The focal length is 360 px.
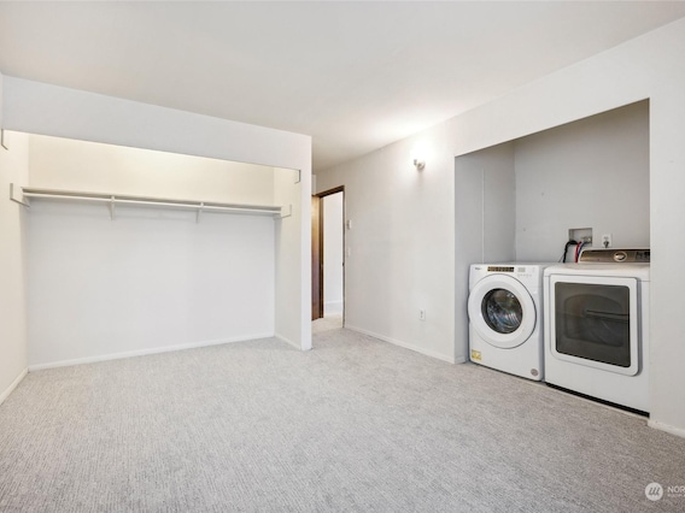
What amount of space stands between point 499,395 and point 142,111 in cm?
354

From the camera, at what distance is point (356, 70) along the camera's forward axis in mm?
2465

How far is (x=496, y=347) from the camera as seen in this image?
3091 mm

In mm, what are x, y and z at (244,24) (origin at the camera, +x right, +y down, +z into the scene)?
(-529, -1253, 1978)

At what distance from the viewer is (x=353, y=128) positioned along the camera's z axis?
3573 mm

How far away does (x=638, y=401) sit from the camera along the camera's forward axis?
7.34 feet

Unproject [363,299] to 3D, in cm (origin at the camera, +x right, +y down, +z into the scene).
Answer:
(27, 54, 460)

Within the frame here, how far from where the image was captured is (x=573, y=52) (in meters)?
2.24

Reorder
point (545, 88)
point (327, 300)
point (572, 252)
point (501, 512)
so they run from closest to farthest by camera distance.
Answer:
point (501, 512), point (545, 88), point (572, 252), point (327, 300)

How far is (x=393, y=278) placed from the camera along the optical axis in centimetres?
410

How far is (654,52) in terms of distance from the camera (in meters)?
2.05

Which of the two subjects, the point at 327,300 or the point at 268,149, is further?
the point at 327,300

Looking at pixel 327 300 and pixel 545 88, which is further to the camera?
pixel 327 300

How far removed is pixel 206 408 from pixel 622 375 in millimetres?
2702

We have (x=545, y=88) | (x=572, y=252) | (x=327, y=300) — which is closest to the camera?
(x=545, y=88)

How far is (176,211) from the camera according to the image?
3906 millimetres

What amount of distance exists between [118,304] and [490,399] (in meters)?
3.42

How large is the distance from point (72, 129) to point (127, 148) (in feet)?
2.90

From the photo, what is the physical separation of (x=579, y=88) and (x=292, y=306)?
314 centimetres

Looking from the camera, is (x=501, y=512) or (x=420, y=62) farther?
(x=420, y=62)

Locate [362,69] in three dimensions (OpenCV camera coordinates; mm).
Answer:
(135, -1260, 2449)

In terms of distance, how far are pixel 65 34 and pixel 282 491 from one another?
265 cm

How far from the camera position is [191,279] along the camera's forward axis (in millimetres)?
3970
